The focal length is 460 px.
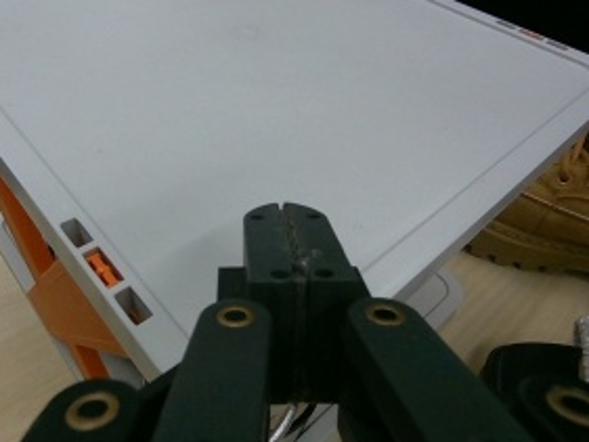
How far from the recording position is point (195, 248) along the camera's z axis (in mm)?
99

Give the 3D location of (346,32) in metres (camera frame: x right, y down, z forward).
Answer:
(0.024, -0.089, 0.217)

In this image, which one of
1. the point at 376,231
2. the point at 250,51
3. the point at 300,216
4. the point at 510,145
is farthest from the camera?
the point at 250,51

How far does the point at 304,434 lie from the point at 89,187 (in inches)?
7.24

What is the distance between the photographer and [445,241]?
0.421 ft

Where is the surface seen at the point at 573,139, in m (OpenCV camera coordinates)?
(0.103, -0.030, 0.180)

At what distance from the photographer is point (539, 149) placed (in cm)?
16.6

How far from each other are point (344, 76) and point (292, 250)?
0.123 m

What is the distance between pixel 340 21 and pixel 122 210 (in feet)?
0.514

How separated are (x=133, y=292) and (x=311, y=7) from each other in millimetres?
186

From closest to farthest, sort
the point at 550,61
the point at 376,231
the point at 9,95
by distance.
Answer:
the point at 376,231 → the point at 9,95 → the point at 550,61

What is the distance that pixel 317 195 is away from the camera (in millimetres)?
130

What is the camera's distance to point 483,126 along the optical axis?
17.6 cm

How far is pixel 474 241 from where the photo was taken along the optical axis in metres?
0.362

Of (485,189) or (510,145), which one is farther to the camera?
(510,145)

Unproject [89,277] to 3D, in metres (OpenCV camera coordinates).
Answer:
(-0.048, 0.013, 0.101)

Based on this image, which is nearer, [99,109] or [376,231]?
[376,231]

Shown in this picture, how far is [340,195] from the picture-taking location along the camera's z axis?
0.137 metres

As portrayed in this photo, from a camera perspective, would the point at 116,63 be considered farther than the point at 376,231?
Yes

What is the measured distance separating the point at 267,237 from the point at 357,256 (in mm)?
24

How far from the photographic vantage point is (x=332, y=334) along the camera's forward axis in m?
0.080

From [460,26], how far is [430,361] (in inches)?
8.65

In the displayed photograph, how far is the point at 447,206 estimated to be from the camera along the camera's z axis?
0.456 ft
